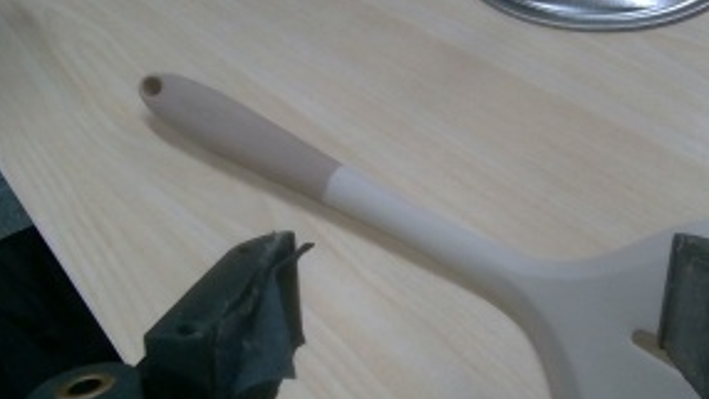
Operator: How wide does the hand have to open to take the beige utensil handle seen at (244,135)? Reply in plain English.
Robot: Approximately 2.1 cm.
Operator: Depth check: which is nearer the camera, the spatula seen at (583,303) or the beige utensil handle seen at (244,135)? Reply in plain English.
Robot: Pretty sure it's the spatula.
